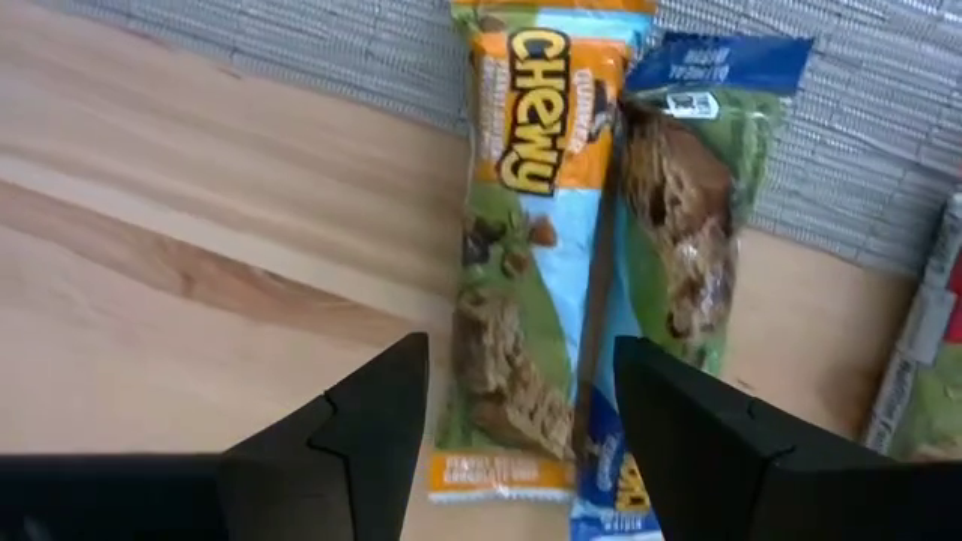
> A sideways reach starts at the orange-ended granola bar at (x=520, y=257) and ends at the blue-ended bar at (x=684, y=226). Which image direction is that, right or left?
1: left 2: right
2
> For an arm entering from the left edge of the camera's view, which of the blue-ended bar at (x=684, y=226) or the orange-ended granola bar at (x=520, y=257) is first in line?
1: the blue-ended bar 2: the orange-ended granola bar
2
